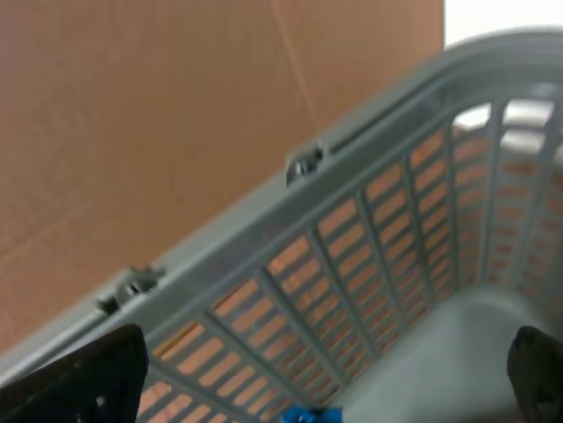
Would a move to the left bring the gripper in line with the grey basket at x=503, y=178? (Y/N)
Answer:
N
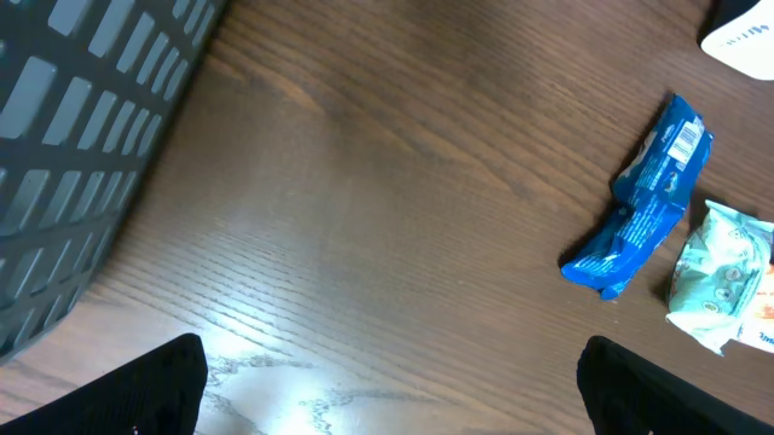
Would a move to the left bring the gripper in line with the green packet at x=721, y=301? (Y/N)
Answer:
N
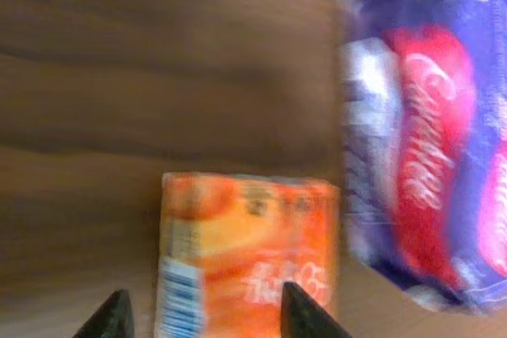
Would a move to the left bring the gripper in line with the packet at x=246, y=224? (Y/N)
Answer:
N
